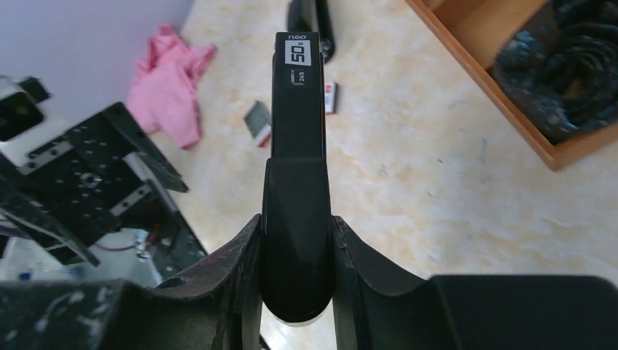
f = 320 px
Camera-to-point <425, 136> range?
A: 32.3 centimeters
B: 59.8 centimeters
A
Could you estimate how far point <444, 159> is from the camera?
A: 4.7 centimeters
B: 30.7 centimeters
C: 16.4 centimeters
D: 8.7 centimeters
B
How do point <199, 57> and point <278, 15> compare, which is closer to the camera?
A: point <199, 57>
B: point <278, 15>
B
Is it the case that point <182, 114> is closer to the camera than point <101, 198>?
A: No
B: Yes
A
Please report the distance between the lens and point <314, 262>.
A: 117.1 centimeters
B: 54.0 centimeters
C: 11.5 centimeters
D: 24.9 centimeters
C
